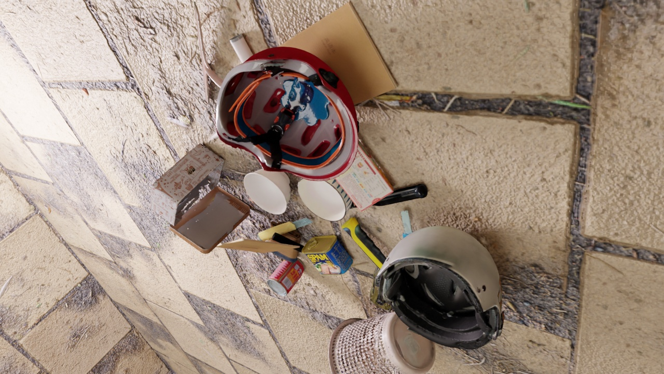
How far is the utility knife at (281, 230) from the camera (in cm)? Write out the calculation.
Opposite edges: (258, 237), (309, 219)
Actual span parallel to the image plane ≈ 13.4 cm
Span in pixels = √((309 − 258)² + (237 − 219)²) = 54 px
Focal length ≈ 480 px
Distance = focal length × actual span / span in pixels = 480 × 13.4 / 54 = 119.1 cm
